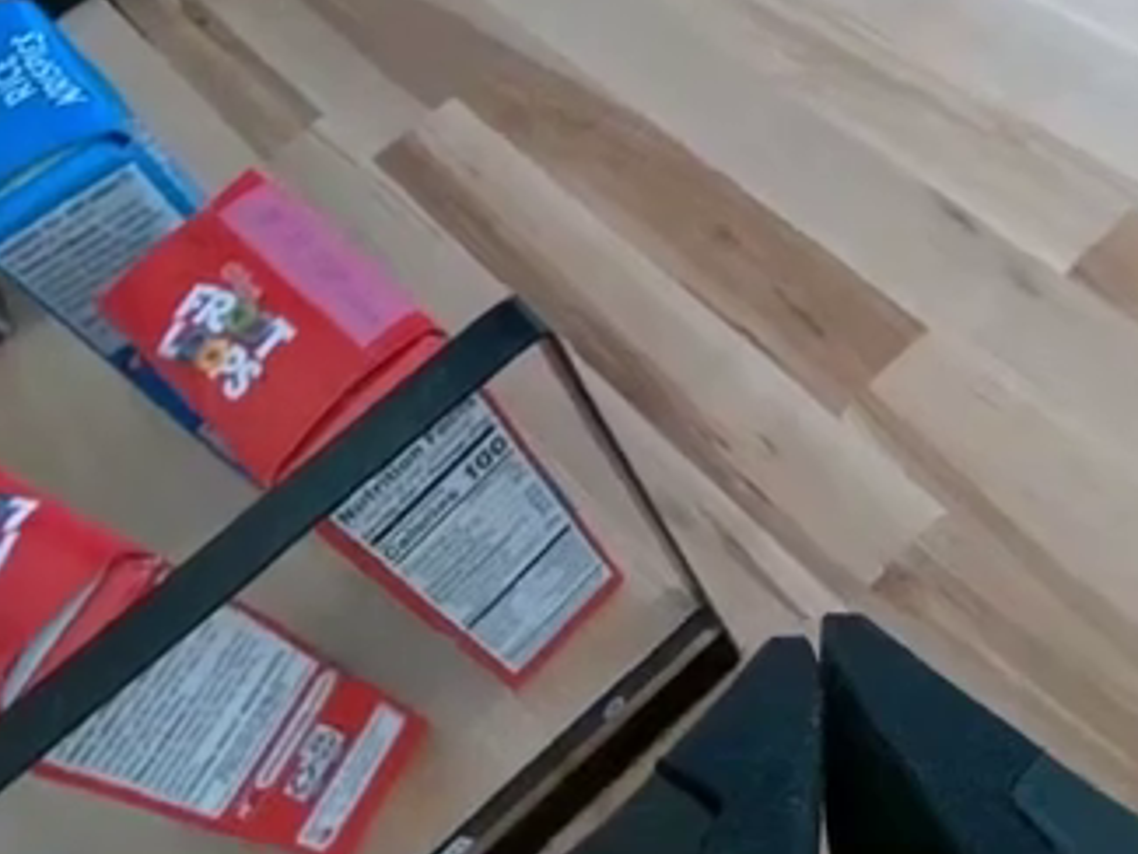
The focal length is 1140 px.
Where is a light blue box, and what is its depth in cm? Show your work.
Pixel: (68, 190)
Edges: (14, 278), (162, 154)
Apparent size = √((162 - 14)² + (278 - 154)²) = 193 px
Physical size ≈ 4.2 cm
Distance from the camera = focal length × physical size / apparent size = 1140 × 4.2 / 193 = 24.8 cm
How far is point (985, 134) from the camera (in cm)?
41.2
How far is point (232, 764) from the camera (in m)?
0.232
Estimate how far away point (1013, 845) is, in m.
0.063
